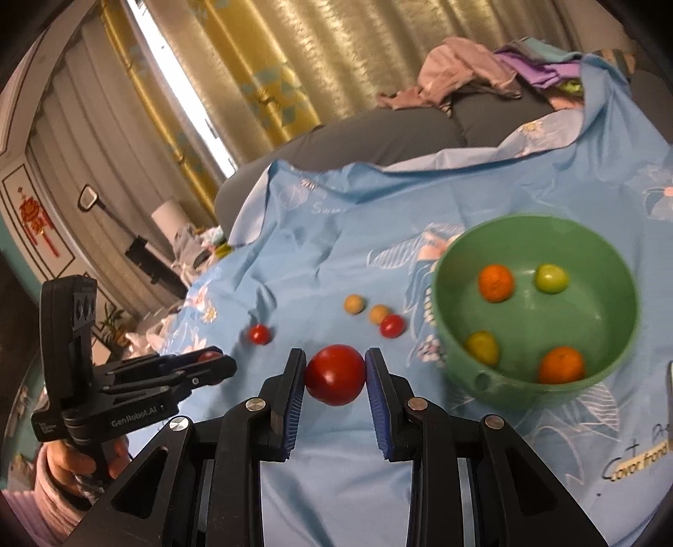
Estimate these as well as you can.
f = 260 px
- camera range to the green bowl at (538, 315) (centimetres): 21.4
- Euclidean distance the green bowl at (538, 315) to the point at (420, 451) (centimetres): 24.8
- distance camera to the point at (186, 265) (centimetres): 77.4
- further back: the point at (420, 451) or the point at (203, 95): point at (203, 95)
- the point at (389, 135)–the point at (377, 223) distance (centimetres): 24.5
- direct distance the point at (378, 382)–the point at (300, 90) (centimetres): 115.1
